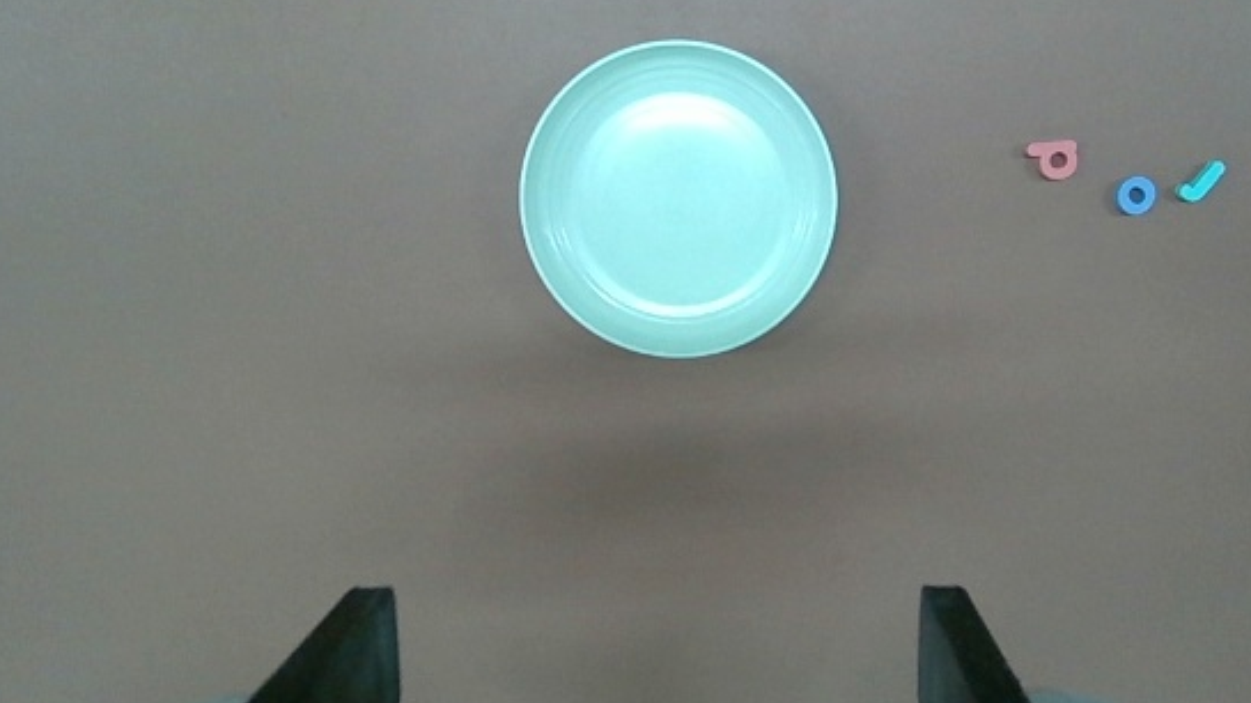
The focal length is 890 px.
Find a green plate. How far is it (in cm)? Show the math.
Location: (675, 175)
Opposite edges: (679, 42), (679, 357)
Size in pixels = 357 − 42 = 315 px
True size ≈ 19.6 cm
Distance = focal length × true size / size in pixels = 890 × 19.6 / 315 = 55.4 cm
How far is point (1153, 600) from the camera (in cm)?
62.5
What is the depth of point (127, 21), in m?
0.557
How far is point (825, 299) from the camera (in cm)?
59.0
